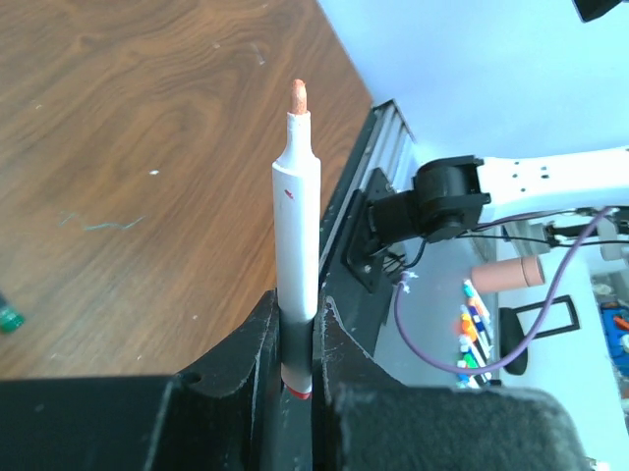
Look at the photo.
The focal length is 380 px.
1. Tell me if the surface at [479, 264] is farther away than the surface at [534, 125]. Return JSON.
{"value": true}
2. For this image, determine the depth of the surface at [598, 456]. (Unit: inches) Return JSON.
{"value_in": 70.0}
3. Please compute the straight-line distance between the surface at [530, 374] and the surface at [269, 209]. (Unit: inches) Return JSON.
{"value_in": 90.1}
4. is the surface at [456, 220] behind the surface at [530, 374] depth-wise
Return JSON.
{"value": false}
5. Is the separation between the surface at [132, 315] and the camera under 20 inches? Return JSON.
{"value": true}
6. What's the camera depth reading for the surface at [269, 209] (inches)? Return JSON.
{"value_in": 14.9}
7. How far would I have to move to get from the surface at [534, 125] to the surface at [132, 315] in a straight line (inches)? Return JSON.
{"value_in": 27.2}
